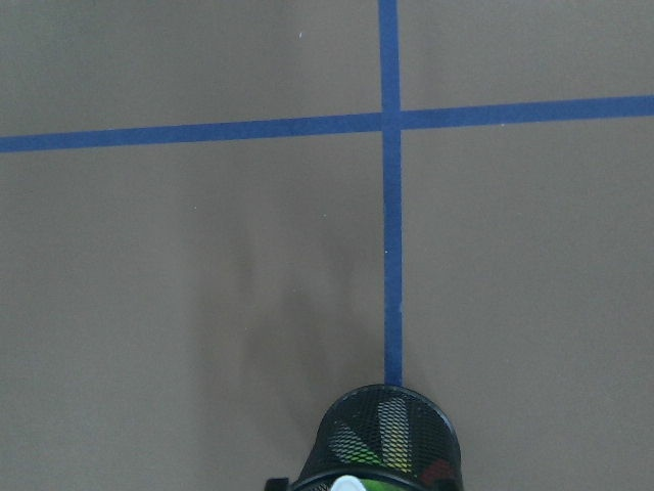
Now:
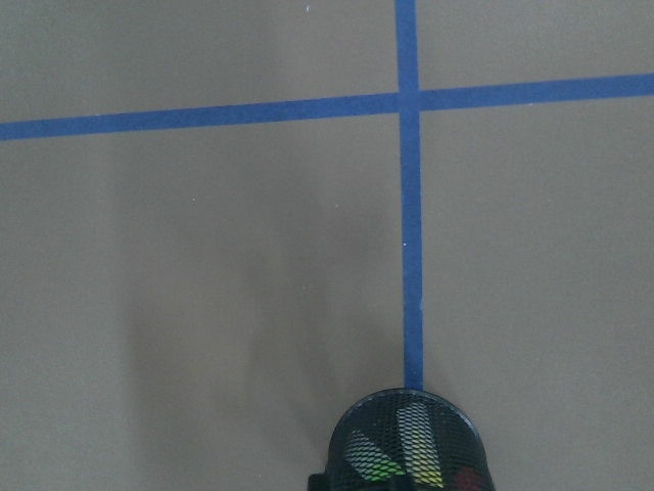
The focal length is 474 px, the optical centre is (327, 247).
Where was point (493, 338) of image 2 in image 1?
[466, 339]
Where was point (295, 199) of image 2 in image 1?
[287, 209]
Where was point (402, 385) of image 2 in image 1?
[383, 381]
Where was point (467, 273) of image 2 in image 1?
[443, 279]
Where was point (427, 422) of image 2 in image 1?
[403, 416]
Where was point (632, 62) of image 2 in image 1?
[597, 87]
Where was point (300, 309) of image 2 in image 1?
[291, 309]
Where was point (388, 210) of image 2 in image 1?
[372, 220]
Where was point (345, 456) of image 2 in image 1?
[329, 442]
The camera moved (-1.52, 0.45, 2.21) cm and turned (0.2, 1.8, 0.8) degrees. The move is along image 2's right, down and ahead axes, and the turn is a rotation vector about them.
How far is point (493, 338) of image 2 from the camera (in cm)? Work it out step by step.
Same point in image 1: (466, 339)
Lens distortion: small
Corrected for the turn = (466, 339) rotated by (-0.2, -1.8, -0.8) degrees = (451, 338)
Parallax in x = 451 - 493 = -42 px
Pixels from centre = 451 - 327 = 124 px
Depth = (focal length * move right - pixels from centre * move ahead) / parallax = (474 * (-1.52) - 124 * 2.21) / (-42) = (-720.48 - 274.04) / (-42) = -994.52 / (-42) = 23.7 cm
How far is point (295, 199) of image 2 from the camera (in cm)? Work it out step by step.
Same point in image 1: (287, 209)
Lens distortion: small
Corrected for the turn = (287, 209) rotated by (-0.2, -1.8, -0.8) degrees = (271, 211)
Parallax in x = 271 - 295 = -24 px
Pixels from centre = 271 - 327 = -56 px
Depth = (focal length * move right - pixels from centre * move ahead) / parallax = (474 * (-1.52) - (-56) * 2.21) / (-24) = (-720.48 - (-123.76)) / (-24) = -596.72 / (-24) = 24.9 cm
